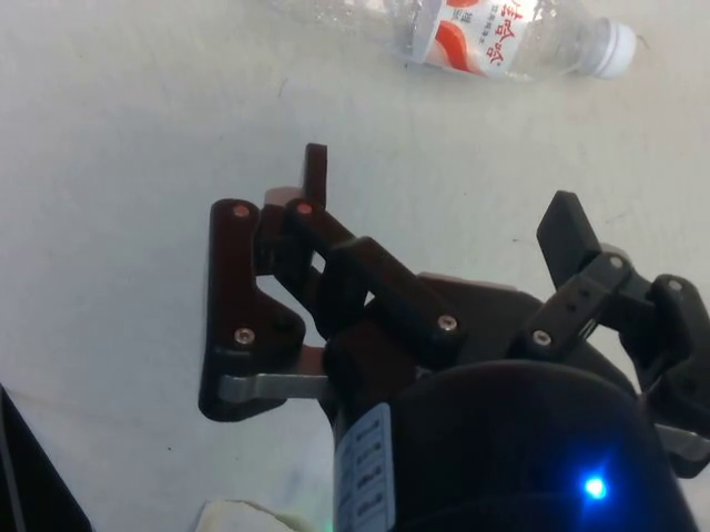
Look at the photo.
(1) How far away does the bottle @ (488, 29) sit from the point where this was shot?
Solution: Somewhere near 36.6cm.
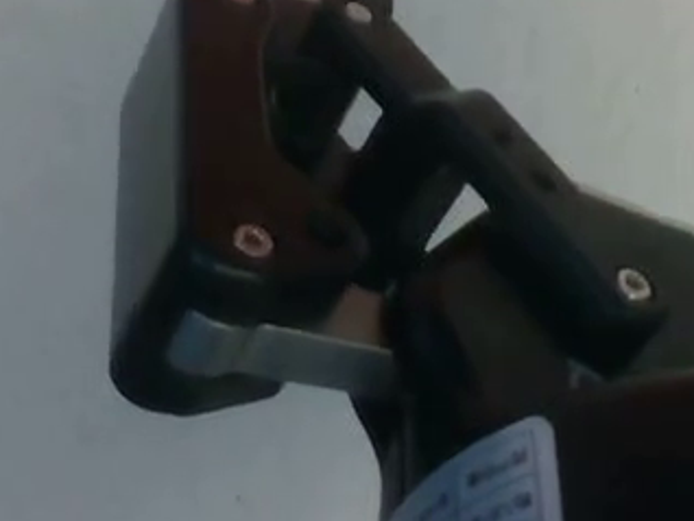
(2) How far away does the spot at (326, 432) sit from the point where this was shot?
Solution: Somewhere near 56.5cm.
